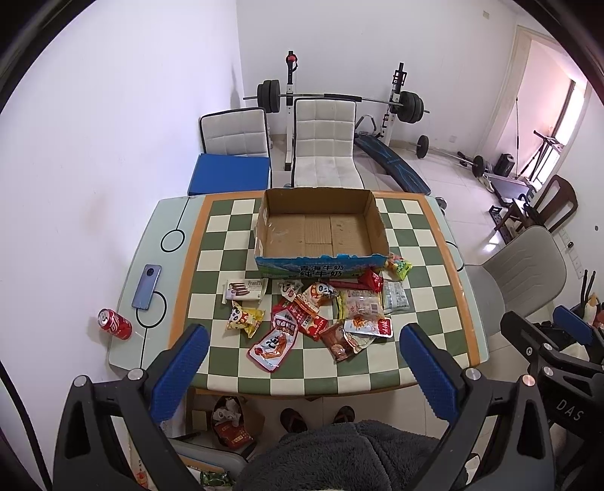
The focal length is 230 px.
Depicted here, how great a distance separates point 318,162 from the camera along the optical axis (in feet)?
4.191

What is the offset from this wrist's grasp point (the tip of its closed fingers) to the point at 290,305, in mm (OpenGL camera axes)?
(-25, -70, -338)

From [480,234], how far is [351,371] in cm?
187.6

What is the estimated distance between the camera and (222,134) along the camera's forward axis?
109.7 centimetres

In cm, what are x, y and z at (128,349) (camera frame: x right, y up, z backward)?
(-39.9, -21.7, -38.7)

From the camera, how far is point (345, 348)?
41.8 centimetres

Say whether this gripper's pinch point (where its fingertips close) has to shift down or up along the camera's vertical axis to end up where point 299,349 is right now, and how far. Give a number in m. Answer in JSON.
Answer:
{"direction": "down", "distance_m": 0.148}

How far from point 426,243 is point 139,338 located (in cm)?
75.2

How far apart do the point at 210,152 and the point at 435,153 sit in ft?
8.029

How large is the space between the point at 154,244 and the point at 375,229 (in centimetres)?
58.9

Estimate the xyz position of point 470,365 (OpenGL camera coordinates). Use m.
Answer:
(0.374, -0.247, -0.374)

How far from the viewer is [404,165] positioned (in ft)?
5.747

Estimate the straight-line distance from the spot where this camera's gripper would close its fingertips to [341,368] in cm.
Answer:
32.9

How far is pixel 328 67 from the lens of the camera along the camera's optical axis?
1.558 metres

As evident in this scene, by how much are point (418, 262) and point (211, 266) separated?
504 millimetres

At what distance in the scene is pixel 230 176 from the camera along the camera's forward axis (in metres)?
1.064

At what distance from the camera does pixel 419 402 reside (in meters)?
0.856

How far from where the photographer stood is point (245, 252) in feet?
1.772

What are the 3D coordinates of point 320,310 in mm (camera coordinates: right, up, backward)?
(35, -114, -464)

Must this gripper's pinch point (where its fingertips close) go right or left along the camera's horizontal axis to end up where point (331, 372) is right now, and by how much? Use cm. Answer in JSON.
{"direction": "right", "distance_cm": 5.3}

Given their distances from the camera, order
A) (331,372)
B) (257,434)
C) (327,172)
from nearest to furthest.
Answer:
(331,372) < (257,434) < (327,172)

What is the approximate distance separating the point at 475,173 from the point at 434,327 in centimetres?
259.6

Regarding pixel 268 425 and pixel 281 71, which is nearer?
pixel 268 425

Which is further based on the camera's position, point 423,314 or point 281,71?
point 281,71

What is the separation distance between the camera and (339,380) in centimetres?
38.4

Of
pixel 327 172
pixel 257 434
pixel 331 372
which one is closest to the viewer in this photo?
pixel 331 372

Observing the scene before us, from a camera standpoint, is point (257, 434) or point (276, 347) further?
point (257, 434)
